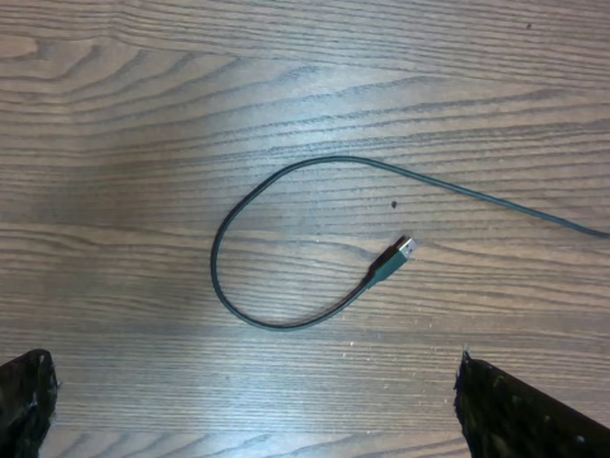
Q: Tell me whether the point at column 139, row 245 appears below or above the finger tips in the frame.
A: above
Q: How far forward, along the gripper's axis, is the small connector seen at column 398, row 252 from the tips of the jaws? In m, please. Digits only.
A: 0.20
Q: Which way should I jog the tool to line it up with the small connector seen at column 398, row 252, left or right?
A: right
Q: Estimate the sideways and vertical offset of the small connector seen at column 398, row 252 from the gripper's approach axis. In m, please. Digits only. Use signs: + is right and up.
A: 0.10, -0.08
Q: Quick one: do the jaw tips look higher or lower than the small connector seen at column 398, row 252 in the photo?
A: lower
